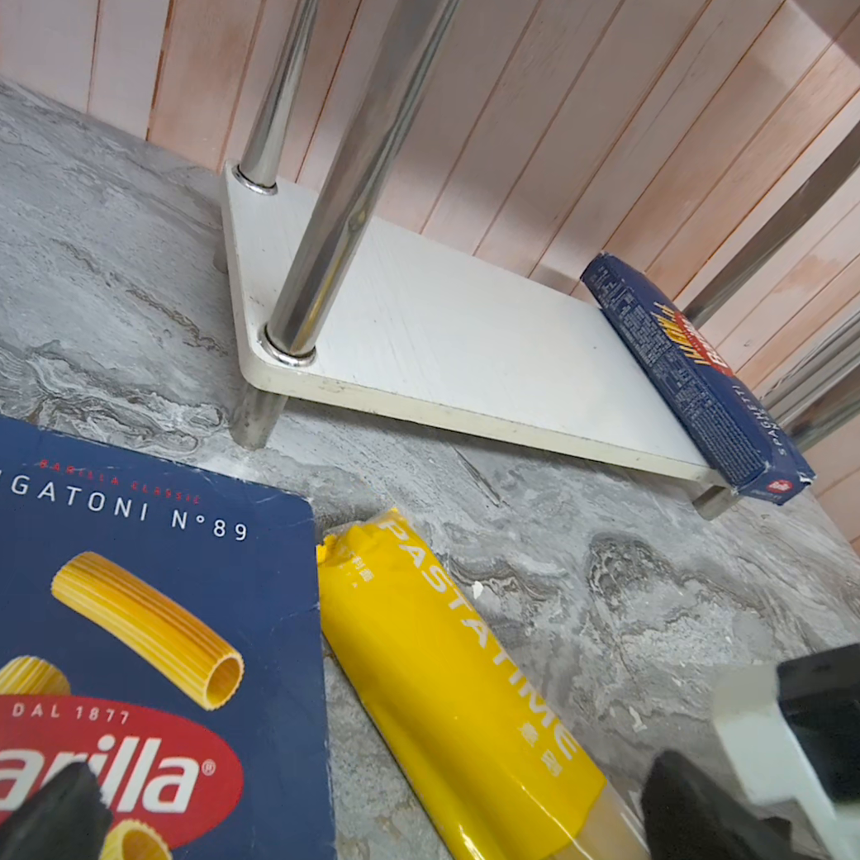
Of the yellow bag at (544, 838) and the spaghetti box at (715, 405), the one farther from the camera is the spaghetti box.
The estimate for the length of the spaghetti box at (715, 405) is 0.271 m.
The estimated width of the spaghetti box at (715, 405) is 0.058 m.
